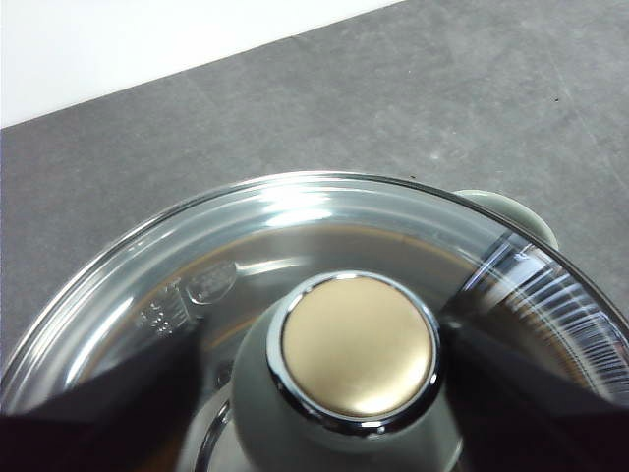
Prompt: i need the depth for point (560, 172)
(in cm) Tell me briefly.
Response: Looks like 43.8 centimetres.

Prompt: i need the depth for point (285, 93)
(in cm) Tell me briefly.
Response: Looks like 51.4 centimetres.

Prompt: i need the depth for point (502, 15)
(in cm) Tell me briefly.
Response: Looks like 64.0 centimetres.

